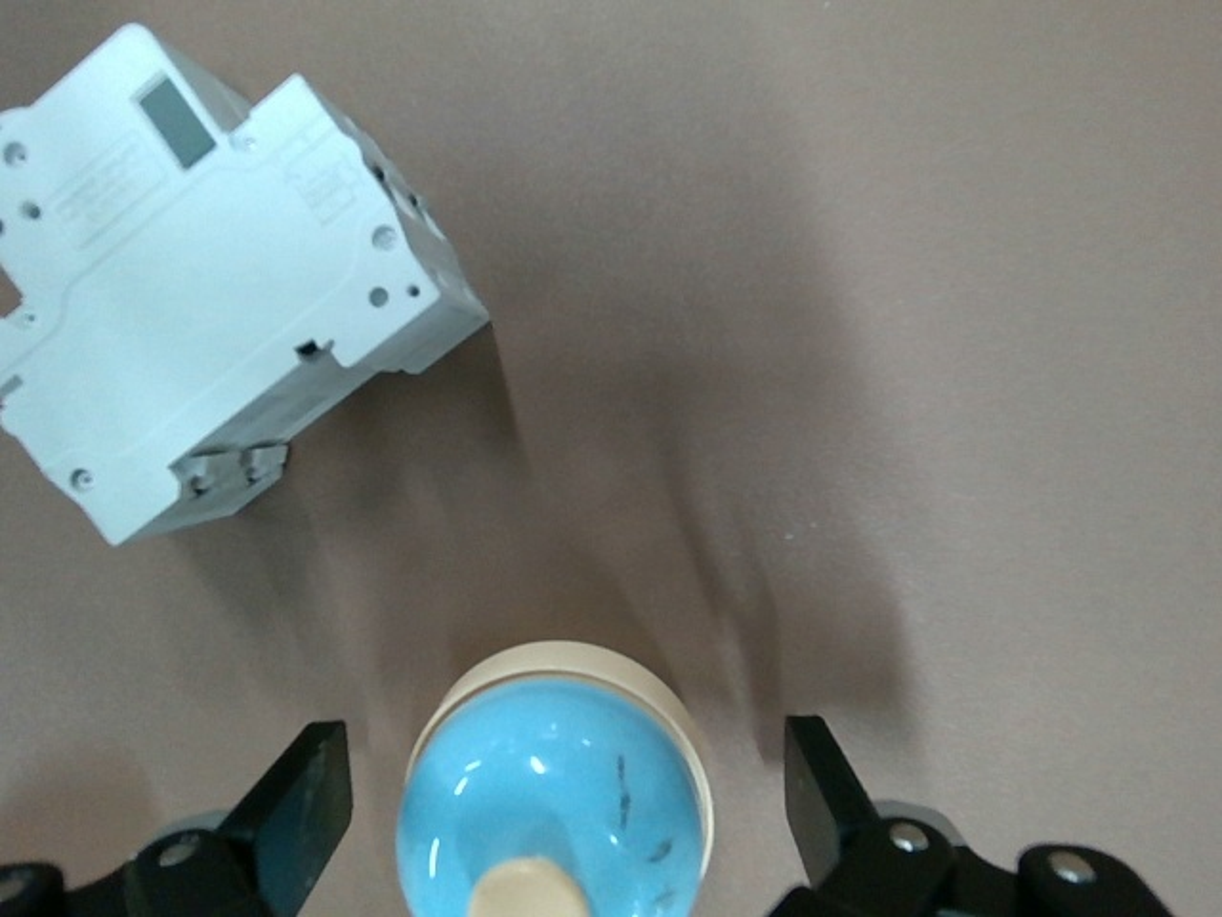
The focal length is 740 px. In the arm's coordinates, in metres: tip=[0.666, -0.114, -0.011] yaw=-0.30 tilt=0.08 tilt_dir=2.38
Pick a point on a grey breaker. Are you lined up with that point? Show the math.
Grey breaker: at (210, 268)
Spot straight below the gripper: (566, 730)
Offset right in the image ≈ -0.052 m
Offset up in the image ≈ 0.095 m
Image right, in the arm's axes = (cos(yaw), sin(yaw)) = (cos(-0.30), sin(-0.30)) = (0.955, -0.296)
Image up, in the arm's axes = (-sin(yaw), cos(yaw)) = (0.296, 0.955)
Move = offset right × image right + offset up × image up = -0.052 × (0.955, -0.296) + 0.095 × (0.296, 0.955) = (-0.022, 0.106) m
Target = tip + move = (0.666, -0.114) + (-0.022, 0.106) = (0.644, -0.008) m
Length of the move = √((-0.022)² + 0.106²) = 0.108 m
Lined up (within 0.02 m)? 0.108 ≥ 0.02, so no
